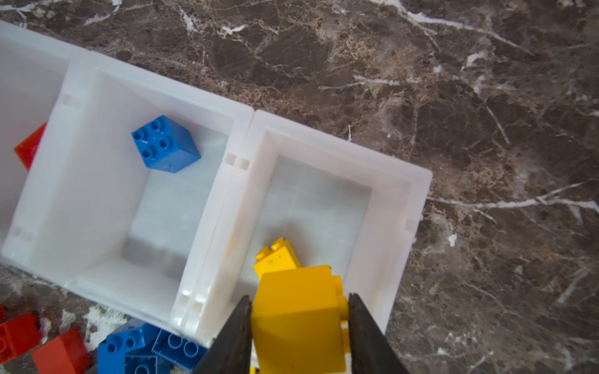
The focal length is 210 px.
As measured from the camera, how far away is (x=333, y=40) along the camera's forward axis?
21.9cm

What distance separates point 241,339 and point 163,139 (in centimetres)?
16.1

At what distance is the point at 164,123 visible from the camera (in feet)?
0.582

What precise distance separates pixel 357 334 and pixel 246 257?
15.2 centimetres

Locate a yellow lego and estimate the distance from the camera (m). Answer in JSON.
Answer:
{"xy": [298, 323], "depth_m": 0.079}

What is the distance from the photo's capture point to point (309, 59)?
21.9 cm

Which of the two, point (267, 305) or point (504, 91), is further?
point (504, 91)

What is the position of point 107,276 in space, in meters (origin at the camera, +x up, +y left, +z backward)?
(-0.073, 0.164, -0.181)

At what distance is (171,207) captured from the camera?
0.700 feet

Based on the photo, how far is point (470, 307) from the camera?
0.665 feet

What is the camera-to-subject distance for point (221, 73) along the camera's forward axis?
0.726 feet

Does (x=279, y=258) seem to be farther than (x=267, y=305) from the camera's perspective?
Yes

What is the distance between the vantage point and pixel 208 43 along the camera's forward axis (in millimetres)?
223

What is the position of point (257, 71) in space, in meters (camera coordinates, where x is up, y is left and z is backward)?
(0.112, 0.042, -0.220)

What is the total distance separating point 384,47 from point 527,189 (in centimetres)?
19.3

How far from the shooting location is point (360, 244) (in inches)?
7.59

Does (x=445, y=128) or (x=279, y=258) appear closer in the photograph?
(x=279, y=258)

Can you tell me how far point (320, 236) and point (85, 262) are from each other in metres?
0.203
